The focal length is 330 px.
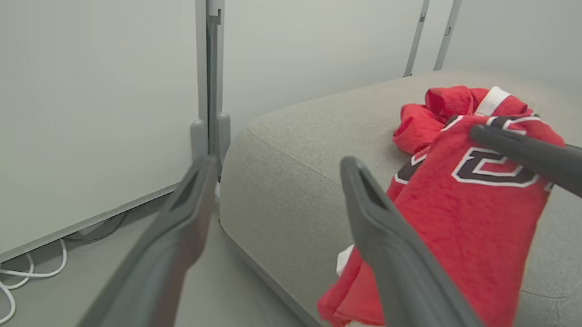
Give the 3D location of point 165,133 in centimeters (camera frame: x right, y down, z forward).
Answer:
(-29.6, -7.1, 76.4)

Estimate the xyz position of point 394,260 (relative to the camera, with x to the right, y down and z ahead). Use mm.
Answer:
(21, 19, 66)

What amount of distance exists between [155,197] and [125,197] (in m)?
0.08

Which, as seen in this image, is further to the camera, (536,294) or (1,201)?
(1,201)

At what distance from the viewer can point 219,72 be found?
2.621ft

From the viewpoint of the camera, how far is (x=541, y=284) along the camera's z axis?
320 millimetres

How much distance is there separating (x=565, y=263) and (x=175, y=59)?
2.403ft

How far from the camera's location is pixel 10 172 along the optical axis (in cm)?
56.0

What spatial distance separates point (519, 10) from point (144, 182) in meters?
1.43

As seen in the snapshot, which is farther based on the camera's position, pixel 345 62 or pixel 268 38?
pixel 345 62

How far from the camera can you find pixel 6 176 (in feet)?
1.83

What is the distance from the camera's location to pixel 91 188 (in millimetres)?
687

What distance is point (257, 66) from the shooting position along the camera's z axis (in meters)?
0.88

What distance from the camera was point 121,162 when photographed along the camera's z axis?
71.1 cm

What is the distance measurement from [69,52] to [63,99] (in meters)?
0.09

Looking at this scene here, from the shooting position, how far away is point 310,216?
18.15 inches

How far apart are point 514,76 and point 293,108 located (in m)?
0.92

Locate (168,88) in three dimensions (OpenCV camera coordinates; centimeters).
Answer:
(-27.4, -16.7, 71.6)

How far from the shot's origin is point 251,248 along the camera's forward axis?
0.60 metres

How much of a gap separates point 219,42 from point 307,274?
563 millimetres

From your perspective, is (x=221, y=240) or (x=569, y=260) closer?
(x=569, y=260)

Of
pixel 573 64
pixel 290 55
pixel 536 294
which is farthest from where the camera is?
pixel 573 64

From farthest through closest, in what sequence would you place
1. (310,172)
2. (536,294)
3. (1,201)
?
(1,201) → (310,172) → (536,294)
